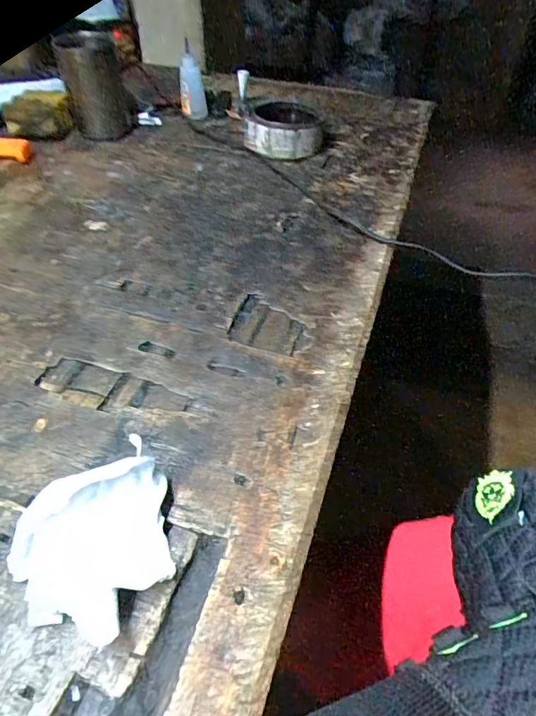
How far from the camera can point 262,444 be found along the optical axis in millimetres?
304

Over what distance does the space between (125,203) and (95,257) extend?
4.15 inches

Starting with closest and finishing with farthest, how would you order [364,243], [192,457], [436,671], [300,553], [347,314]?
[436,671] → [300,553] → [192,457] → [347,314] → [364,243]

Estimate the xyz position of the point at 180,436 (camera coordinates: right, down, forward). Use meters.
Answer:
(-0.058, 0.052, 0.307)

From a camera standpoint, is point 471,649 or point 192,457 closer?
point 471,649

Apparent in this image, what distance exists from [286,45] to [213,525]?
70.0 centimetres

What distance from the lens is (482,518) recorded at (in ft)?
0.84

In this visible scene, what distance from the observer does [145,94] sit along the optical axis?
2.261 feet

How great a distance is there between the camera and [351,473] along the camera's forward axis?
25.85 inches

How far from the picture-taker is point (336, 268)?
437 mm

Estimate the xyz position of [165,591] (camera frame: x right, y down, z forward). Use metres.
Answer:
(-0.053, 0.121, 0.239)

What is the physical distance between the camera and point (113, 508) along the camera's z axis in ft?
0.84

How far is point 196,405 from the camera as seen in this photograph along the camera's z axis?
0.32 metres

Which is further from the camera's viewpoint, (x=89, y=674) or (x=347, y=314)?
(x=347, y=314)

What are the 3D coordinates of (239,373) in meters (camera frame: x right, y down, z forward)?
(-0.022, 0.012, 0.346)

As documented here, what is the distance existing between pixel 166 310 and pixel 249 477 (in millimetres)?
173

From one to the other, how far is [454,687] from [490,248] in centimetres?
45.6

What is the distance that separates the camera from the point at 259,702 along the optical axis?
8.26 inches

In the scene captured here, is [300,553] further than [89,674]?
Yes

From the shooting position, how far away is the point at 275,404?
32.7cm

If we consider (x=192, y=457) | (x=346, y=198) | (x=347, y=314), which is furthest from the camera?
(x=346, y=198)

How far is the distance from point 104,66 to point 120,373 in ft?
1.56

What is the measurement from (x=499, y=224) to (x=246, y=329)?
31.4 centimetres
